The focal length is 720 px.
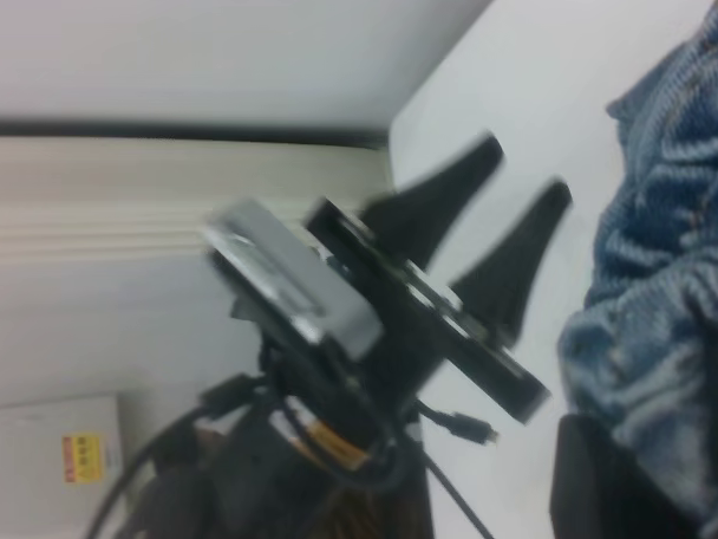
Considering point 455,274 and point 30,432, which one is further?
point 30,432

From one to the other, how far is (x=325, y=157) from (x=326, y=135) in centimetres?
4.5

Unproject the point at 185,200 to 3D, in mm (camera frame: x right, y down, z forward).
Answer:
(-243, -97, 1015)

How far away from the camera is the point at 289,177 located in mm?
1078

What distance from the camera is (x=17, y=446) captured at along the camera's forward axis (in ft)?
10.050

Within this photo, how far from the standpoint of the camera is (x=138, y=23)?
74.8 cm

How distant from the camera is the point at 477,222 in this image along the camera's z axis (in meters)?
0.742

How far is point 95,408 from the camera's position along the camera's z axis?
315.2 cm

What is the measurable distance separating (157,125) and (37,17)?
0.316 metres

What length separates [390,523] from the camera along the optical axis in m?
2.096

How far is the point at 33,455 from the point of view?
308.6 centimetres

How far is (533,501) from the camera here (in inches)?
26.08

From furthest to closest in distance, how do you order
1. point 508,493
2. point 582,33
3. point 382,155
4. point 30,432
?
point 30,432, point 382,155, point 508,493, point 582,33

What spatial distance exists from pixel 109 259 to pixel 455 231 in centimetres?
51.7

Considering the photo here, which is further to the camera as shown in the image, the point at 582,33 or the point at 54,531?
the point at 54,531

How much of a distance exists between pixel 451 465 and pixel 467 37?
0.498 m

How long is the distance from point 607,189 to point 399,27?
1.298 ft

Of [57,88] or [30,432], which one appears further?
[30,432]

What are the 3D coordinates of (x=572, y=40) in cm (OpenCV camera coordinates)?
(15.7, -16.9, 53.7)

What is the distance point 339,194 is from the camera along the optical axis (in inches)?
43.22

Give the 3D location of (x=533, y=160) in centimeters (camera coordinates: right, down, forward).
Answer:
(14.8, -9.3, 61.2)

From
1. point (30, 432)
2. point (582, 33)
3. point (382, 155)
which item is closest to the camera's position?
point (582, 33)

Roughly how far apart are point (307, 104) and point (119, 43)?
0.942 ft
